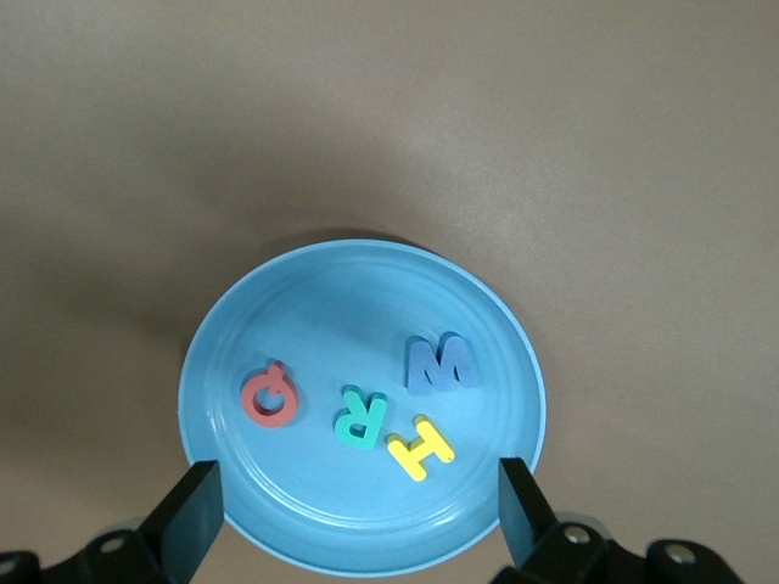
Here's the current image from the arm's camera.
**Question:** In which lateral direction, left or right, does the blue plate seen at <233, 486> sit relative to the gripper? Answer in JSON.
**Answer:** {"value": "left"}

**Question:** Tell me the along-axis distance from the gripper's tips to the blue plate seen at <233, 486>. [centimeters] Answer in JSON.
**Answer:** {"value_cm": 9.8}

